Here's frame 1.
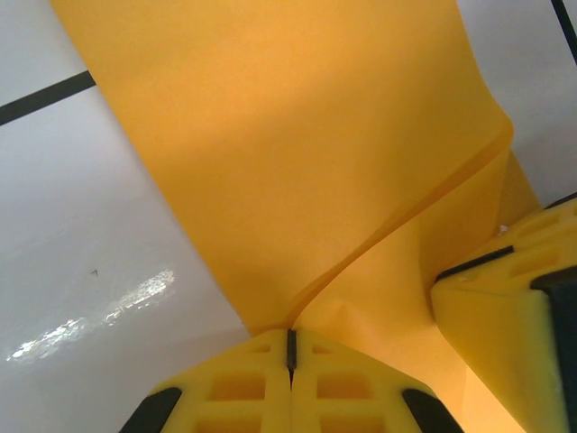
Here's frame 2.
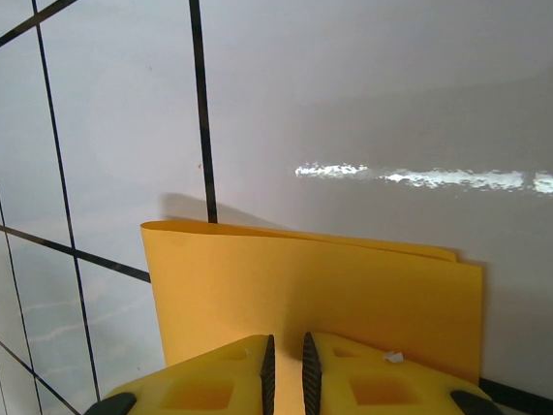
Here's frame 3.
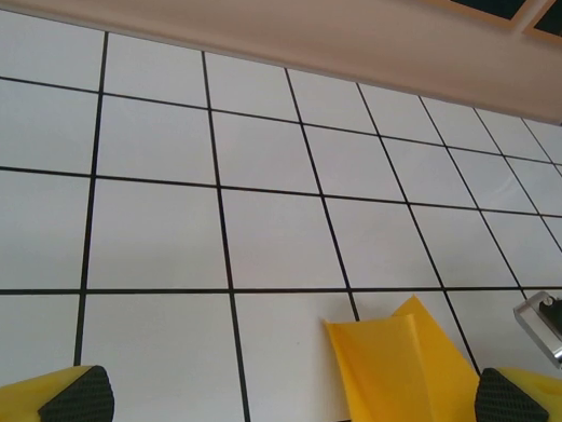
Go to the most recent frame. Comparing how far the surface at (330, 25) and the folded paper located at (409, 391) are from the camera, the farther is the surface at (330, 25).
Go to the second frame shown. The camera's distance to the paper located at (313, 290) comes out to 86mm.
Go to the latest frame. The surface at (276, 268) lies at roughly 338mm from the camera.
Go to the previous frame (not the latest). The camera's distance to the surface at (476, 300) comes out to 66mm.
